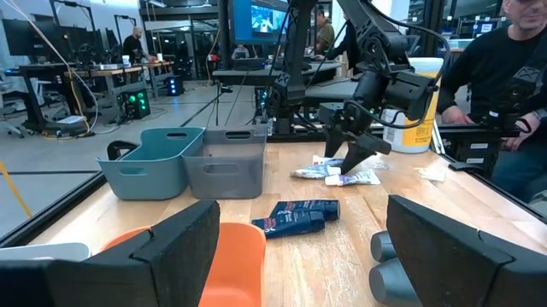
Find the distance between the surface at 302,168 and the camera. I need it in feet. -> 2.0 feet
Say how far the surface at 302,168 is from the surface at 34,37. I need it in feet. -> 14.9 feet
the depth at the surface at 300,187 in feet? -> 1.7 feet
Report the point-to-point distance between the surface at 300,187 and the surface at 248,43. I need it in feet. -> 3.3 feet
Of the surface at 156,191 and the surface at 320,87, which lies nearer to the camera? -> the surface at 156,191
